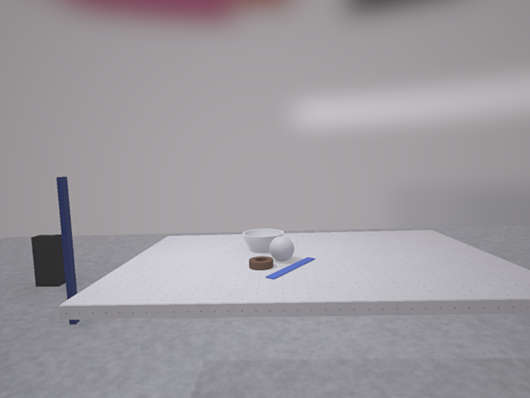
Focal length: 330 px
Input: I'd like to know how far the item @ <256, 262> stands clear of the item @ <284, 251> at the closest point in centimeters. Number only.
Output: 1.1
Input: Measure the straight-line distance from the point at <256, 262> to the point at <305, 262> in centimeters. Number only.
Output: 13.4
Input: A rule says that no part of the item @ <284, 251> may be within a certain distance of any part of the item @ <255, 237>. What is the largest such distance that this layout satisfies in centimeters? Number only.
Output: 4.1
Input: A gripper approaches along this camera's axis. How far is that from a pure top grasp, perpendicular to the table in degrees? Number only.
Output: 84
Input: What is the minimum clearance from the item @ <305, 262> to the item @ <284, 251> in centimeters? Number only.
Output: 2.1
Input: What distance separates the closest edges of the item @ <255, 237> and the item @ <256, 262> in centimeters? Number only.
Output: 8.5
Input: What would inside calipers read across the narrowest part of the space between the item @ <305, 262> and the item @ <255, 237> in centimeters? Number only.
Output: 10.8
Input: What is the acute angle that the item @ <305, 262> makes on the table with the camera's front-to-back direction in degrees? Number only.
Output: 37
